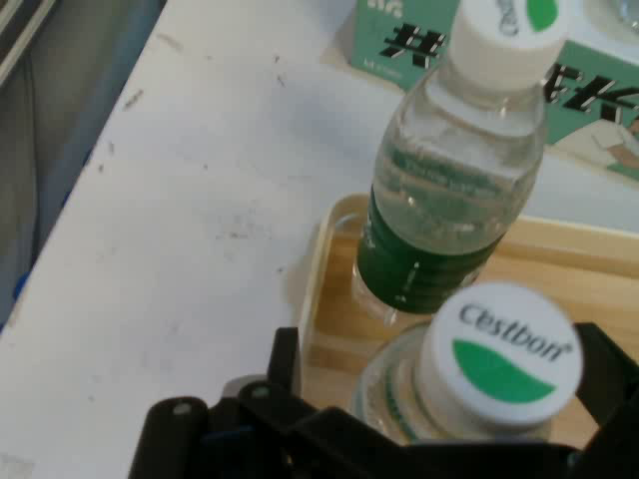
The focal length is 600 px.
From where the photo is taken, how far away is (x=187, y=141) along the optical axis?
1.280 ft

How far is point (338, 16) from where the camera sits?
0.444m

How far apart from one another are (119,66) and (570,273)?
55.5cm

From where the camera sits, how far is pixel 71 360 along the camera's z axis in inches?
12.68

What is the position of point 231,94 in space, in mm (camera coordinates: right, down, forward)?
(-60, -98, 408)

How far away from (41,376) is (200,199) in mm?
131

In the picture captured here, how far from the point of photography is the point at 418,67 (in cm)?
38.9

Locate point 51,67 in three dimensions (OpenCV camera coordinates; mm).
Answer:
(-248, -159, 563)

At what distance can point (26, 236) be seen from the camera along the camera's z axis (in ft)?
2.054

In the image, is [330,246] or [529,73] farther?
[330,246]

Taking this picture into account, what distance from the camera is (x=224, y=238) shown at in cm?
35.7

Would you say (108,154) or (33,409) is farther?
(108,154)

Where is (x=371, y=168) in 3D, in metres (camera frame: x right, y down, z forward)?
(0.033, -0.045, 0.382)

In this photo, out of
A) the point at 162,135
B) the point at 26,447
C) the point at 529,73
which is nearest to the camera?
the point at 529,73

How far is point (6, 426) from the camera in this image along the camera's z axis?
0.306 meters

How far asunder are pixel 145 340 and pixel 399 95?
0.228 m

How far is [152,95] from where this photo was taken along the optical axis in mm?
407

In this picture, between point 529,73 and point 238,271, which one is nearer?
point 529,73

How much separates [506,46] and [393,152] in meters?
0.063

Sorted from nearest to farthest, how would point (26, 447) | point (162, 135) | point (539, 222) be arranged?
point (26, 447) < point (539, 222) < point (162, 135)

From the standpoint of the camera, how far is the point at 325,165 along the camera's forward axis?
0.382 m

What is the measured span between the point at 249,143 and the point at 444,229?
19.9cm

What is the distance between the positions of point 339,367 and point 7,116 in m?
0.393
